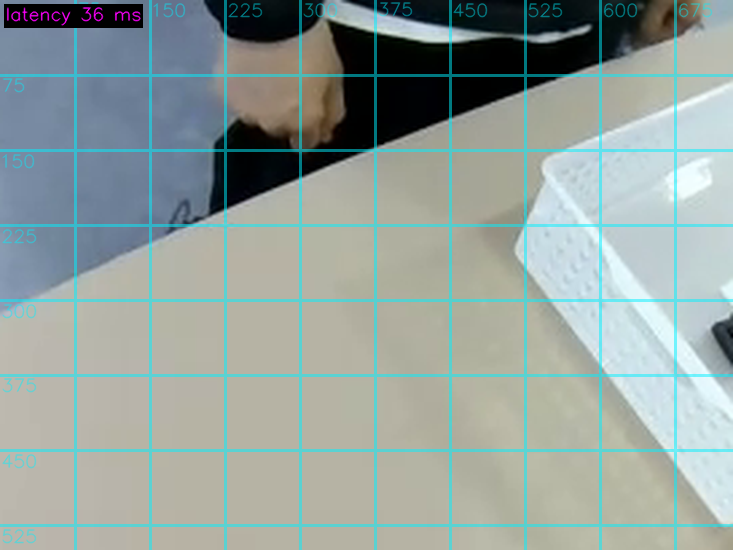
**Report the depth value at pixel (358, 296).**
approximately 19.7 in

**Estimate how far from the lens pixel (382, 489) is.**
approximately 17.6 in

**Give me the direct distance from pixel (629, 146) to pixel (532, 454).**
approximately 7.0 in

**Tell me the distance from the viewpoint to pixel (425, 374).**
approximately 19.1 in

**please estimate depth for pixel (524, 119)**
approximately 23.3 in

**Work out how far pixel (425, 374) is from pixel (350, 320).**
approximately 1.8 in

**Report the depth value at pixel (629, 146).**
approximately 20.4 in

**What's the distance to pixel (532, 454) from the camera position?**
approximately 18.7 in

